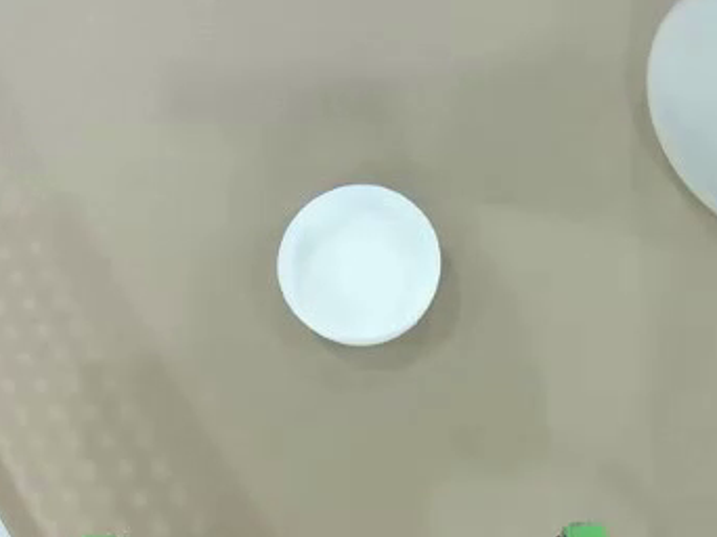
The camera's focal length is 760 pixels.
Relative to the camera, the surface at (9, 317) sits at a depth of 26.6cm.
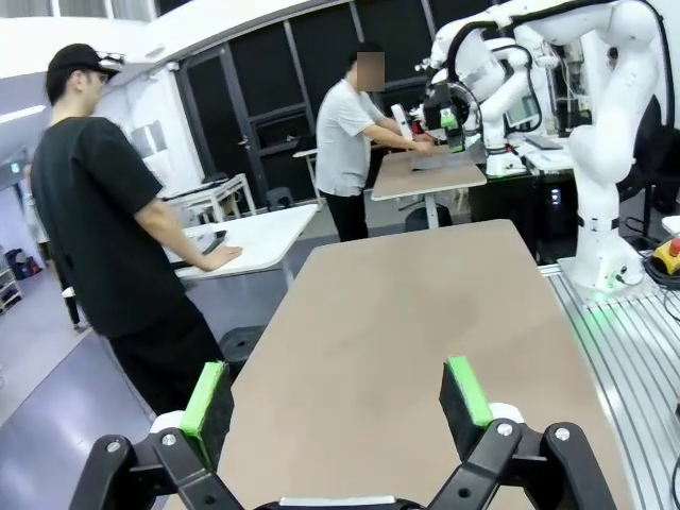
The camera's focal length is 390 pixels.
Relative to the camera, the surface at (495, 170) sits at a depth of 182.3cm.
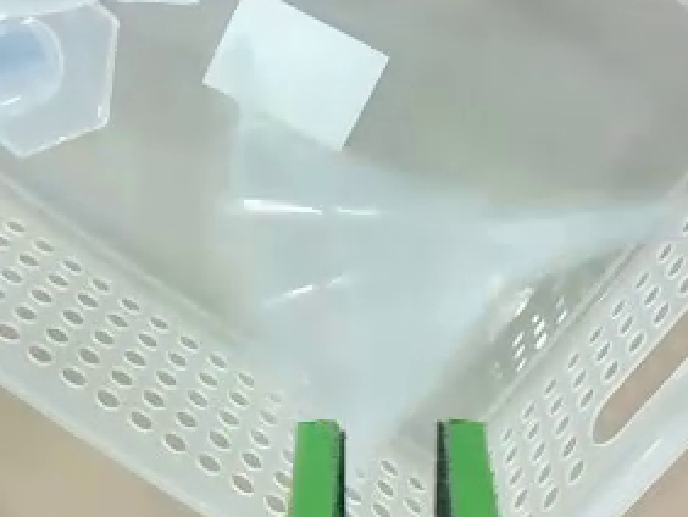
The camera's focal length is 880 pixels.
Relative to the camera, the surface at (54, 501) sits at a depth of 35.5cm.
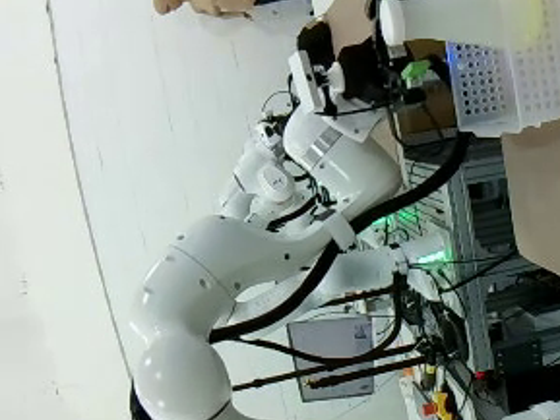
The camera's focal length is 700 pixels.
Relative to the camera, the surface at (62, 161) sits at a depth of 447.0cm.
